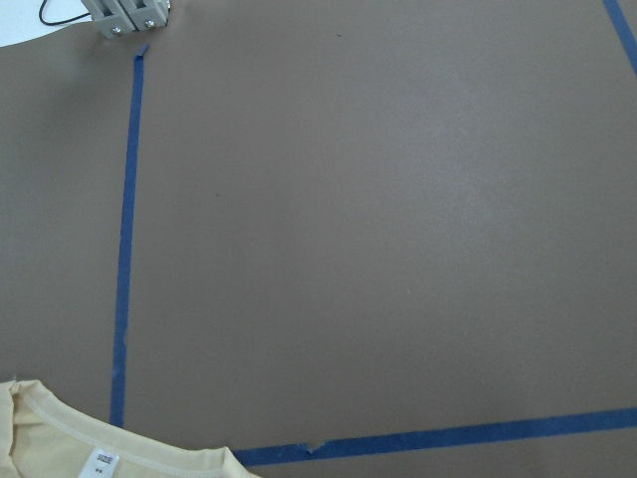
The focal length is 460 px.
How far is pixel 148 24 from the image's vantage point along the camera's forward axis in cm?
42.4

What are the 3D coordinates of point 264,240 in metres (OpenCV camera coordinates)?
(-0.041, 0.002, 0.336)

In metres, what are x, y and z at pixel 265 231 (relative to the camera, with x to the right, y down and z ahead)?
(-0.040, -0.004, 0.338)

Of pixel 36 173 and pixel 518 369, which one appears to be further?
pixel 36 173

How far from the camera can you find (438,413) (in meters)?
0.273

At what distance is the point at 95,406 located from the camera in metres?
0.308

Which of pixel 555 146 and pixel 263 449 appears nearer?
pixel 263 449

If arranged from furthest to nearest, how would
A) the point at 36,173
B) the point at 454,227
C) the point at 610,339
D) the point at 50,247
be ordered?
the point at 36,173, the point at 50,247, the point at 454,227, the point at 610,339

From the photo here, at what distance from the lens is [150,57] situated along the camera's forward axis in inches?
16.75

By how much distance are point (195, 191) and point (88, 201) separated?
93 mm

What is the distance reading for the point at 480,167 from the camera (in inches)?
12.91

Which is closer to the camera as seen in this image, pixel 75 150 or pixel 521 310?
pixel 521 310

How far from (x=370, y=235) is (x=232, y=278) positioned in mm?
103

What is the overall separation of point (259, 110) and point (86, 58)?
0.195m

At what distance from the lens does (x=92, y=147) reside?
15.63 inches

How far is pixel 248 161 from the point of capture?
1.195 ft

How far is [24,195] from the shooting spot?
0.390 m

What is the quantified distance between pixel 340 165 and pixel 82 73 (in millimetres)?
274

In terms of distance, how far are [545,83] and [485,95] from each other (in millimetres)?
45

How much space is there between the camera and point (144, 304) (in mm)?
332

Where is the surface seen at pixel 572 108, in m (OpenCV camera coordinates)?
(0.184, -0.094, 0.334)

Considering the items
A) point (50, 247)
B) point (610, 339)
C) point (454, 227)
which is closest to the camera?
point (610, 339)

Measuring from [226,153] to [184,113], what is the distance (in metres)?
0.061
